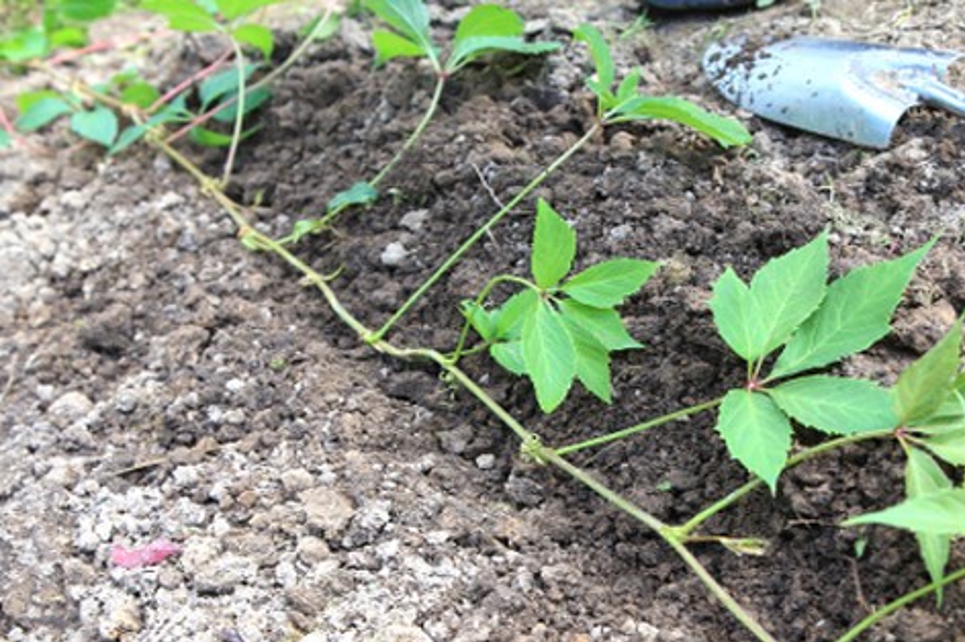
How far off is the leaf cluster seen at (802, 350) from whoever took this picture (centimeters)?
89.6 centimetres from the camera.

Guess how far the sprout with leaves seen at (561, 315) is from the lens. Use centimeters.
Maybe 93.6 centimetres.

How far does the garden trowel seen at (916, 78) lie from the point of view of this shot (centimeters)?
108.3 centimetres, roughly.

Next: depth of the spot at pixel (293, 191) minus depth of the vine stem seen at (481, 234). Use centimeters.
17.6 centimetres more distance.

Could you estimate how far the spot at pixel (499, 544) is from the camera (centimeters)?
I'd say 94.1 centimetres.

